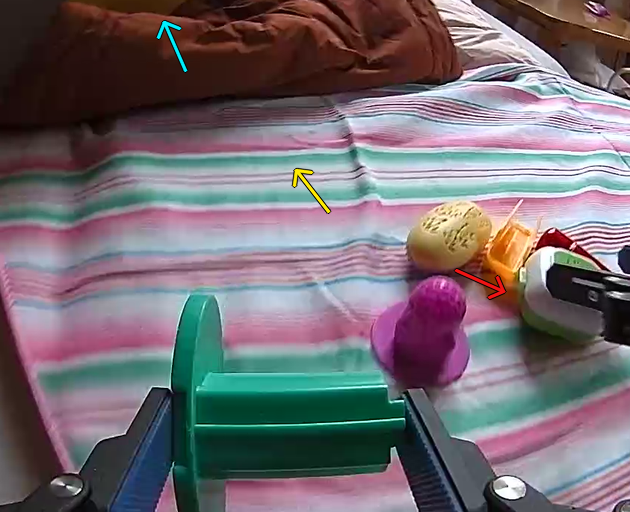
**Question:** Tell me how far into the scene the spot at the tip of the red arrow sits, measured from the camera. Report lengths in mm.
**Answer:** About 283 millimetres.

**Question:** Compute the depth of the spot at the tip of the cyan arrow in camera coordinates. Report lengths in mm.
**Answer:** About 354 millimetres.

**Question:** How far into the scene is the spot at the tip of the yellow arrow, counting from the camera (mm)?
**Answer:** About 348 millimetres.

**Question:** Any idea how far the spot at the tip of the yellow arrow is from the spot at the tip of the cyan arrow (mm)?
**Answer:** About 185 millimetres.

